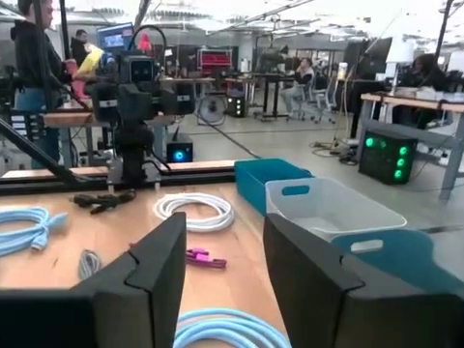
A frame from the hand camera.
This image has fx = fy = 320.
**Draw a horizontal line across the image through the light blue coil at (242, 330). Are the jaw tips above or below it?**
Above.

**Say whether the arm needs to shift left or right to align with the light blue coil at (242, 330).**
Right.

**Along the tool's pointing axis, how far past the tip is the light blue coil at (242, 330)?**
16.0 centimeters.

